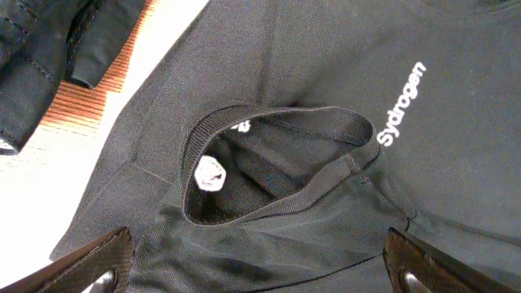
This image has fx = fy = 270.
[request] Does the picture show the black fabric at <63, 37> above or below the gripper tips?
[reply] In the picture, the black fabric at <63, 37> is above the gripper tips.
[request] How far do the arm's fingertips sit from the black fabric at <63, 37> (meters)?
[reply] Estimated at 0.136 meters.
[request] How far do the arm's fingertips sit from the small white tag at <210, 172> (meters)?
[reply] Estimated at 0.046 meters.
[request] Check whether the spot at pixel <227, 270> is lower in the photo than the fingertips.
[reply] Yes.
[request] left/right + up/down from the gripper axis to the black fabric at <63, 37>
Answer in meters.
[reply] Shift 0.098 meters to the left and 0.064 meters up.
